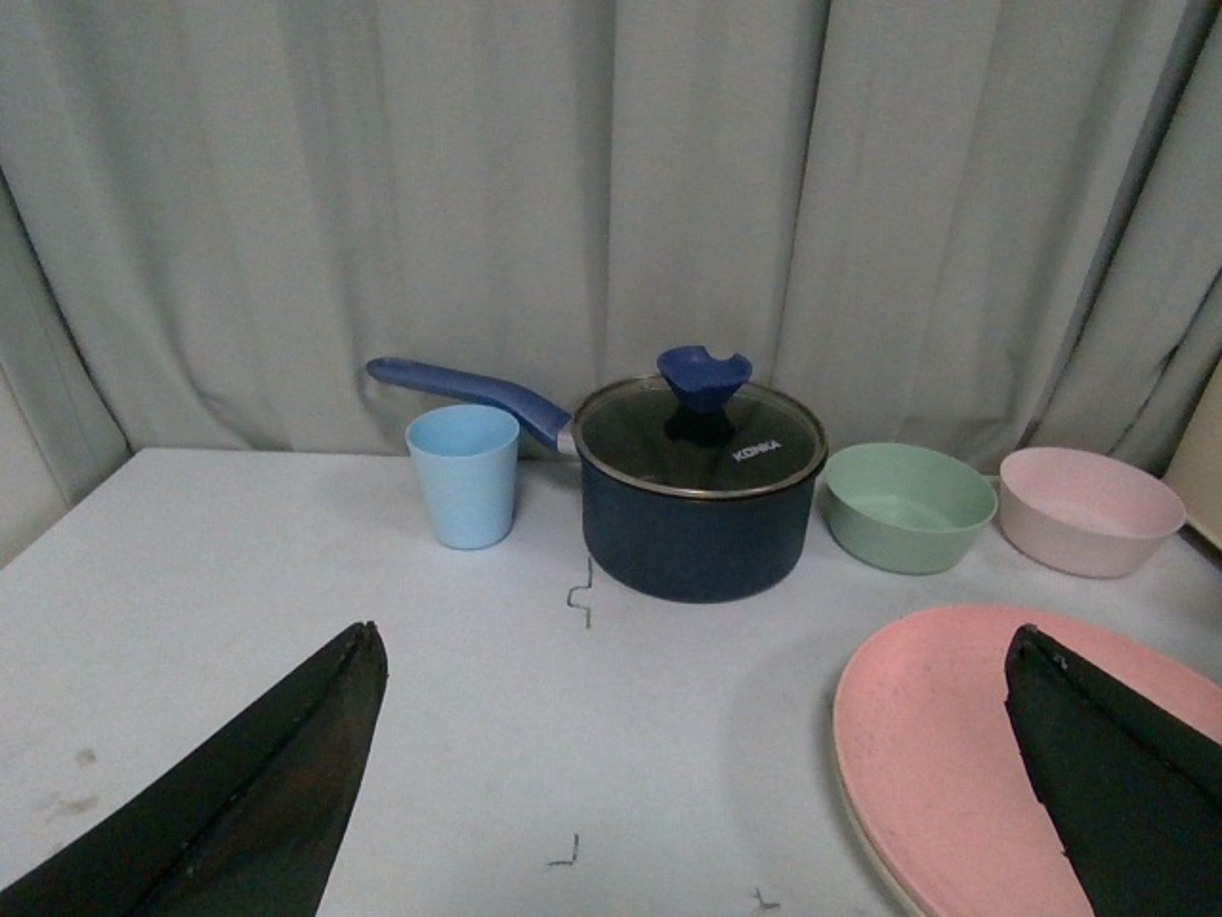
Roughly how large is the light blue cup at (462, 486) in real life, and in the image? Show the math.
True span ≈ 10.3 cm
Edge pixels: (462, 405), (462, 549)
Span in pixels = 549 - 405 = 144 px
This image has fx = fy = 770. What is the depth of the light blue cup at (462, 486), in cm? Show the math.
Depth = focal length × true span / span in pixels = 770 × 10.3 / 144 = 55.1 cm
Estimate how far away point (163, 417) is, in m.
0.63
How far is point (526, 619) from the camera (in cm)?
48.7
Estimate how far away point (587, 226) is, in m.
0.52
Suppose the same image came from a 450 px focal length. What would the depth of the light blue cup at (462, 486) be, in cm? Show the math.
Depth = focal length × true span / span in pixels = 450 × 10.3 / 144 = 32.2 cm
